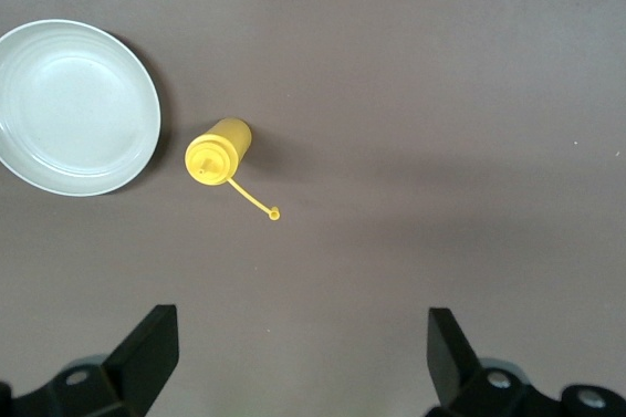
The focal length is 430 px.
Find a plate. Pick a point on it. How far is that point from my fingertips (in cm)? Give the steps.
Where the fingertips would meet: at (306, 317), depth ≈ 16.4 cm
Plate: at (70, 106), depth ≈ 49.2 cm
Ahead = object depth - fingertip depth = 49.2 - 16.4 = 32.8 cm
Right of the fingertips ≈ -29.6 cm
Down from the fingertips ≈ -12.3 cm
Total distance = √(ahead² + right² + down²) = √(32.8² + (-29.6)² + (-12.3)²) = 45.9 cm
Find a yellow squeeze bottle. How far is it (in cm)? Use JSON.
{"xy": [215, 154], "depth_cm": 37.6}
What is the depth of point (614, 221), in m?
0.596
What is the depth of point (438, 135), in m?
0.544
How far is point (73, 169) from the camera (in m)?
0.506
